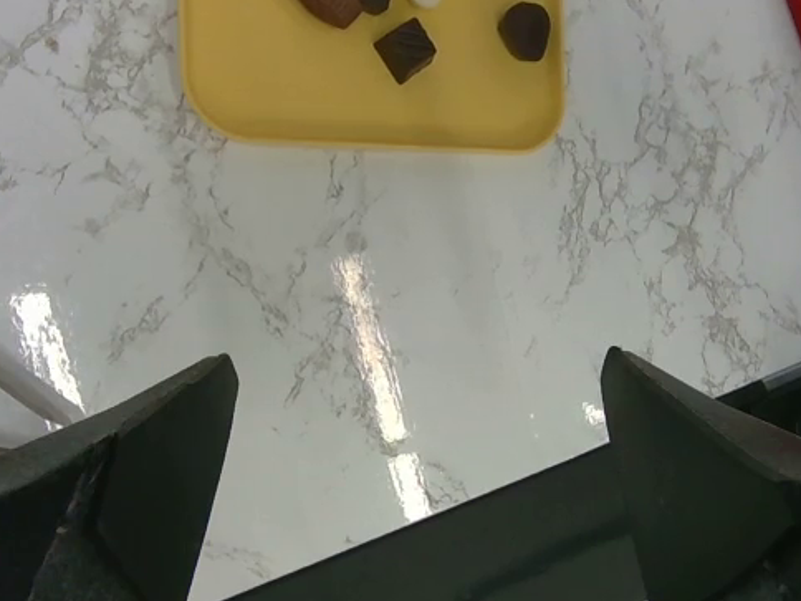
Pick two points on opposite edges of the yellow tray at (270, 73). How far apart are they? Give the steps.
Actual size ≈ 22.3 cm
Opposite edges: (181, 21), (561, 21)
Apparent size = 561 - 181 = 380 px
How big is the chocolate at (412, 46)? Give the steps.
Actual size ≈ 2.8 cm
Opposite edges: (385, 65), (428, 36)
Apparent size = √((428 - 385)² + (65 - 36)²) = 52 px
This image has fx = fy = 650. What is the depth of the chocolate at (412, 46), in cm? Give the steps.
Depth = focal length × actual size / apparent size = 650 × 2.8 / 52 = 35.0 cm
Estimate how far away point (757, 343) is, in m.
0.474
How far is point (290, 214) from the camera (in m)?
0.353
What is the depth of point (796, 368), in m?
0.483
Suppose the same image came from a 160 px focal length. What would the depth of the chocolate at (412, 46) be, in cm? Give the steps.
Depth = focal length × actual size / apparent size = 160 × 2.8 / 52 = 8.6 cm
